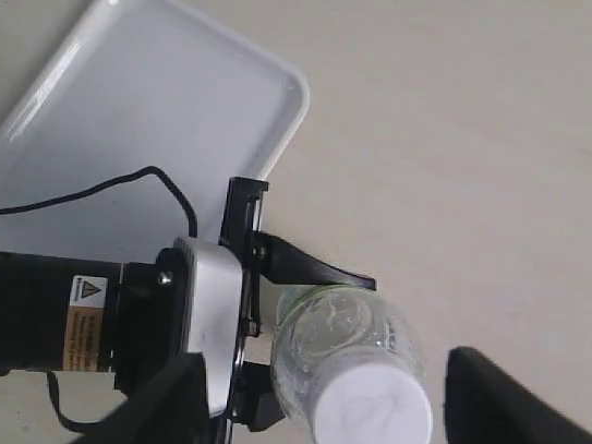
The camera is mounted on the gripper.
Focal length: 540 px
Q1. vertical offset of the tray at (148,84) from the tool axis in the gripper frame, in inches? Leave out the unit. Positive means up.
A1. 1.6

Q2. Is the tray right of the gripper or left of it?
A2. left

Q3. wrist camera vertical offset from the tool axis to the bottle cap
(Unit: inches) Leave out the unit. Use signs: + is up.
A3. -1.5

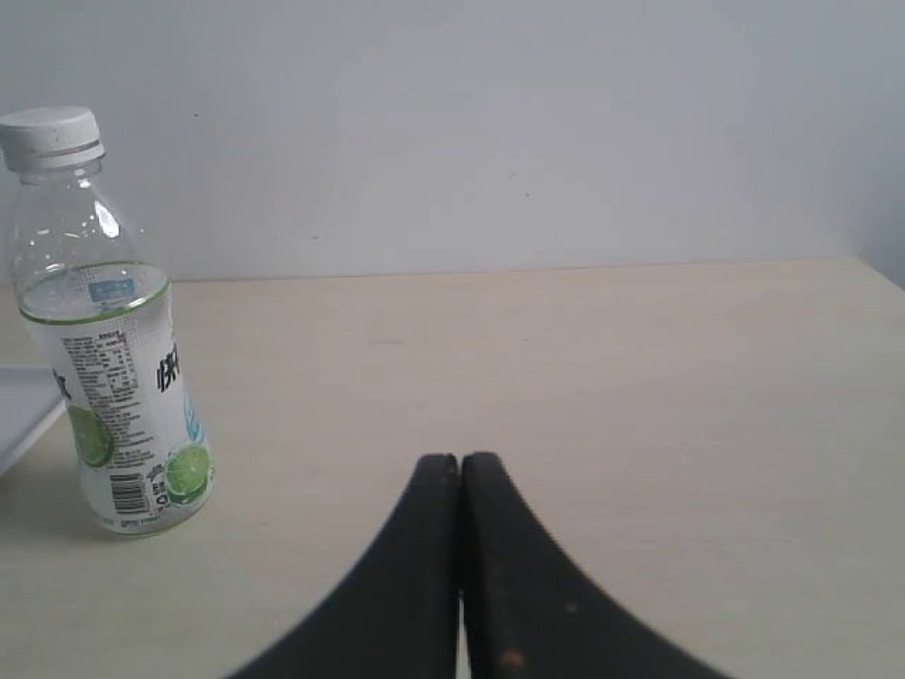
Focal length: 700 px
Q4. vertical offset of the bottle cap from the tool axis in the gripper frame, in inches? Leave out the unit. Positive means up.
A4. 1.5

Q5. Is the bottle cap right of the gripper or left of it?
A5. left

